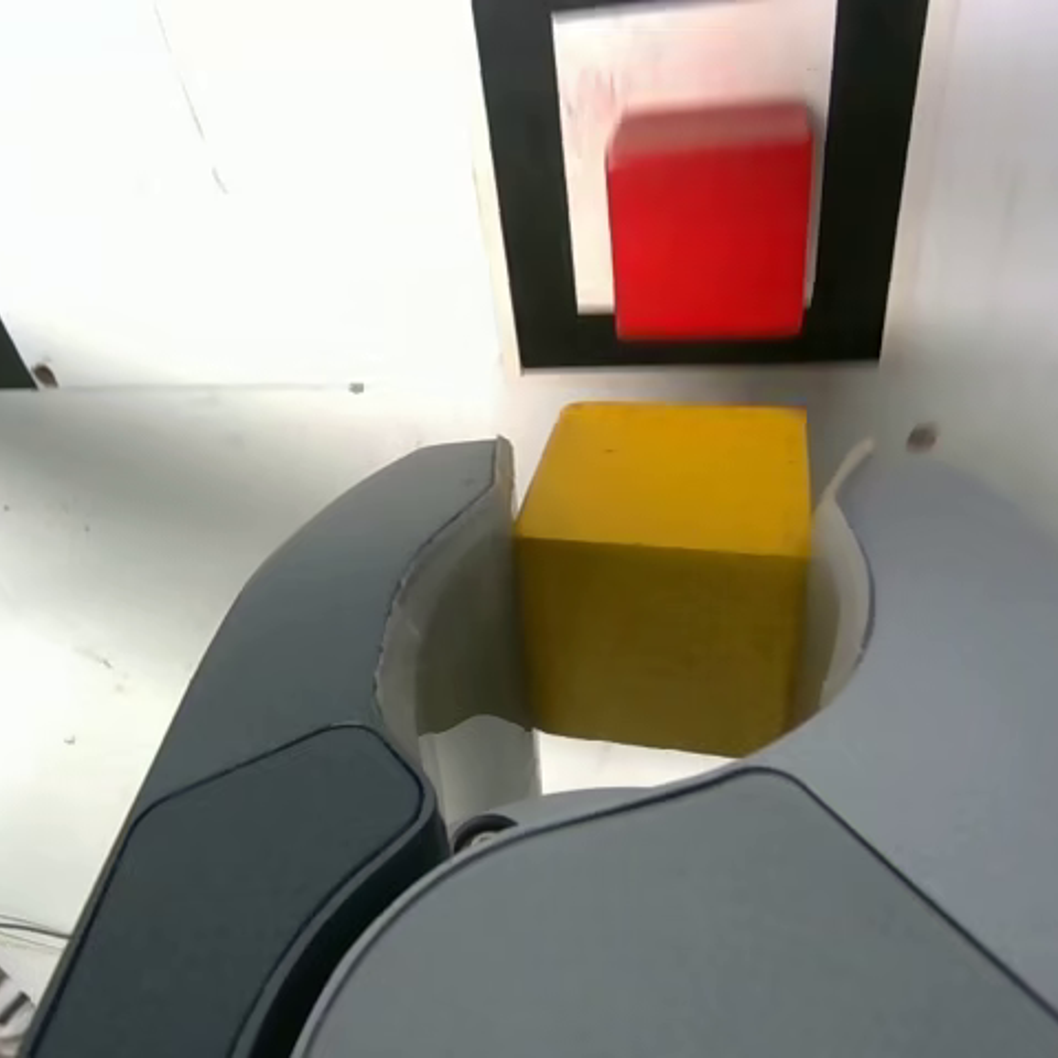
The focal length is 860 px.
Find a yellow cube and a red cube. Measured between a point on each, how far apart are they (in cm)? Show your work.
Yellow cube: at (693, 589), depth: about 11.2 cm
Red cube: at (708, 186), depth: about 17.1 cm
Difference across the image: about 7.8 cm
Depth difference = 17.1 - 11.2 = 5.9 cm
Total distance = sqrt(difference across the image^2 + depth difference^2) = sqrt(7.8^2 + 5.9^2) = 9.8 cm
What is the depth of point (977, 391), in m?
0.23
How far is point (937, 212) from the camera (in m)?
0.20
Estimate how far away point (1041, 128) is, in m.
0.19
